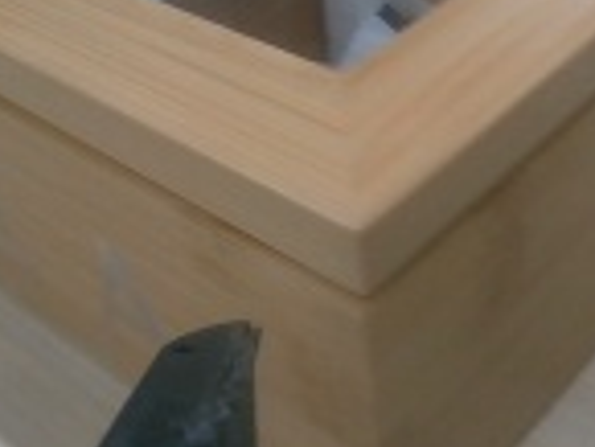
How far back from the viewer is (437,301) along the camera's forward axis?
124 mm

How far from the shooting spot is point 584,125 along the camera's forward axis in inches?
5.37

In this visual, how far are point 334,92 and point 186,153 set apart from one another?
22 millimetres

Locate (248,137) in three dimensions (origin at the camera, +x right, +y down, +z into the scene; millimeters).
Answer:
(-6, -11, 119)

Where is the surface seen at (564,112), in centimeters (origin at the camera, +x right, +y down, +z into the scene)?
(3.9, -1.6, 13.0)

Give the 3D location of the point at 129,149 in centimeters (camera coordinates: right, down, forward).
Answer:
(-2.4, -1.0, 13.2)

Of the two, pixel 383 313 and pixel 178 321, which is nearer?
pixel 383 313

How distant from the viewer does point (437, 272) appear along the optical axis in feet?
0.396

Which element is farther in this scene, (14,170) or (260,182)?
(14,170)

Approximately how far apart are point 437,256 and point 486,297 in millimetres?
21

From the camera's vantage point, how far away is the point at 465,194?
117 millimetres

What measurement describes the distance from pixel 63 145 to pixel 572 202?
84 millimetres

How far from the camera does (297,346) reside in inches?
5.10

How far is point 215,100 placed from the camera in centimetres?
12.6

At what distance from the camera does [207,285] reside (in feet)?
0.463

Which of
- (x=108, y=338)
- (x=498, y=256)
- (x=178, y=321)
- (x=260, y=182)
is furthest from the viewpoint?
(x=108, y=338)

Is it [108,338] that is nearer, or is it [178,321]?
[178,321]

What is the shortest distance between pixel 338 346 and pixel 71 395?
0.104 m

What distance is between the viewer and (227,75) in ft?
0.427

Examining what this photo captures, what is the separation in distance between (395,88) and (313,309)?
32 mm

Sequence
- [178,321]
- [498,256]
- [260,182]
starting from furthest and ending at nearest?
[178,321], [498,256], [260,182]

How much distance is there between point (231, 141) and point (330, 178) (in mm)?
16

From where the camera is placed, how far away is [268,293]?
0.127 meters
